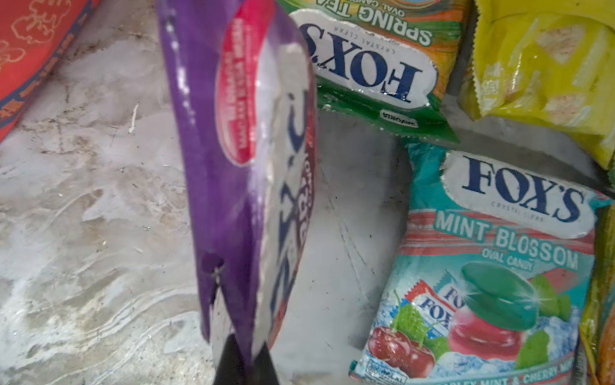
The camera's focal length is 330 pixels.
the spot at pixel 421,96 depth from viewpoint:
205 millimeters
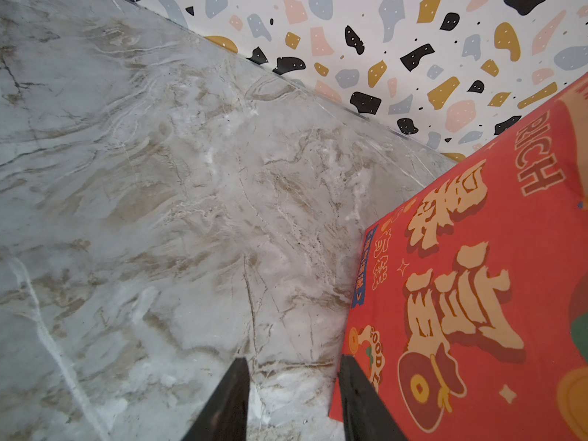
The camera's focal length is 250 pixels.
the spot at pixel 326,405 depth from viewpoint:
225 millimeters
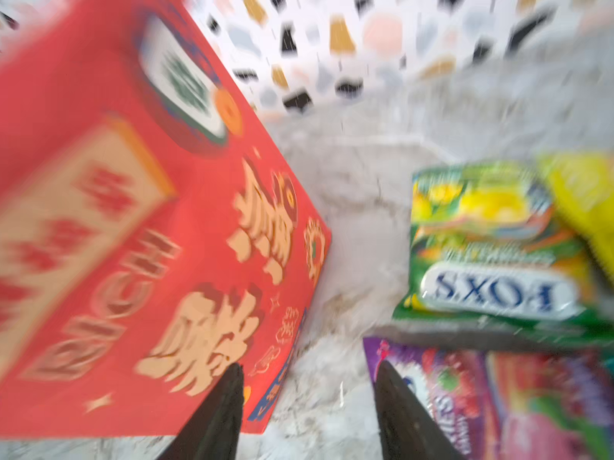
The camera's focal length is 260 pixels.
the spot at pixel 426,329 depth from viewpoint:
230 millimeters
